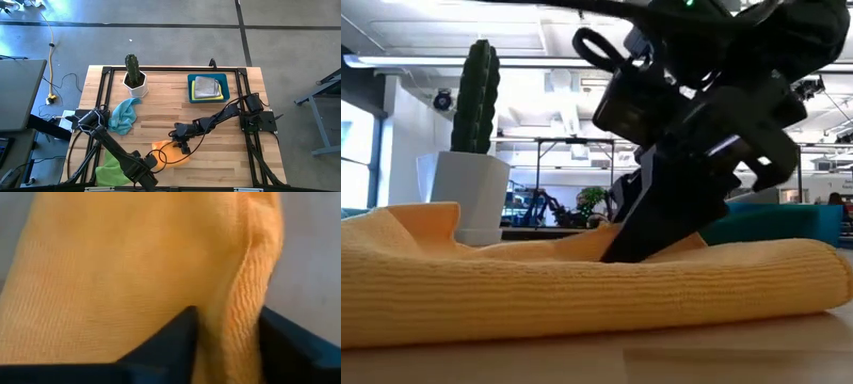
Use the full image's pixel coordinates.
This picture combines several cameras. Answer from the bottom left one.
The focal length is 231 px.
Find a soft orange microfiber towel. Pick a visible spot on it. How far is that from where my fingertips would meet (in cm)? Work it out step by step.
Where the fingertips would meet: pixel (225, 315), depth ~ 10.9 cm
Soft orange microfiber towel: pixel (131, 254), depth ~ 11.9 cm
Forward = object depth - fingertip depth = 11.9 - 10.9 = 1.0 cm
Right of the fingertips ~ -4.8 cm
Down from the fingertips ~ -3.0 cm
Total distance = sqrt(forward**2 + right**2 + down**2) = sqrt(1.0**2 + (-4.8)**2 + (-3.0)**2) = 5.7 cm
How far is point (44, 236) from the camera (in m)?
0.125
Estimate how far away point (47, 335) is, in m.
0.107
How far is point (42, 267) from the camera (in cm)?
11.8
